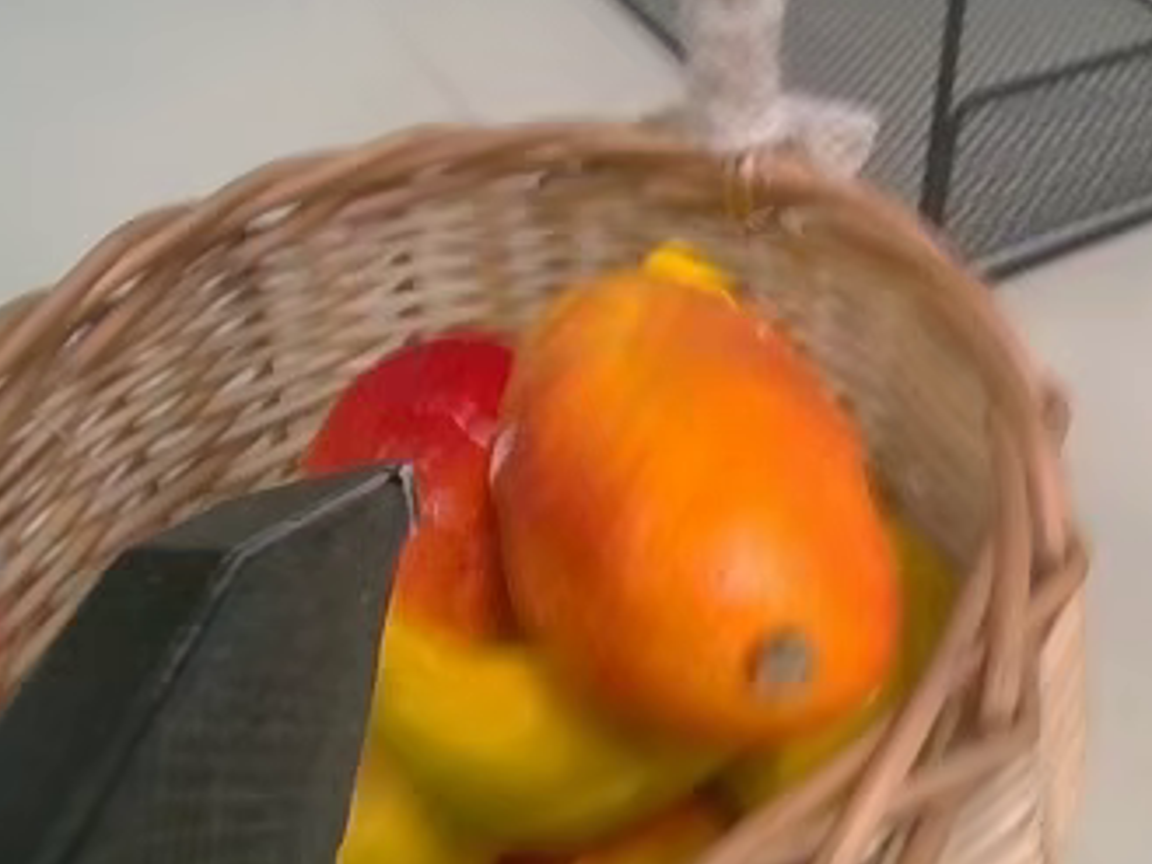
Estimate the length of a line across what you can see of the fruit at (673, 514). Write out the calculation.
Physical span ≈ 5.5 cm
Edges: (506, 563), (862, 459)
Span in pixels = √((862 − 506)² + (563 − 459)²) = 371 px
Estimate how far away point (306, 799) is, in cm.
8.1
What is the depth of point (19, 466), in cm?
23.2
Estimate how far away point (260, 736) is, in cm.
7.5
